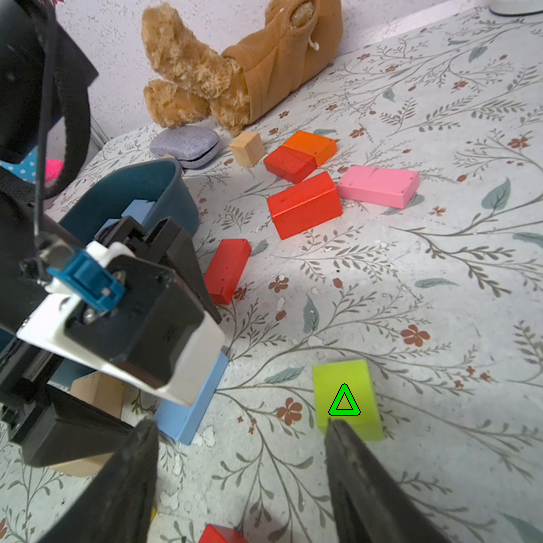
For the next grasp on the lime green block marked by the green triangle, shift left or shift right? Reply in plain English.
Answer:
Relative to my fingers, the lime green block marked by the green triangle is on my right.
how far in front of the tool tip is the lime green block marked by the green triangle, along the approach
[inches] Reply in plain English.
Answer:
The forward offset of the lime green block marked by the green triangle from the gripper's fingertips along the tool axis is 1.9 inches.
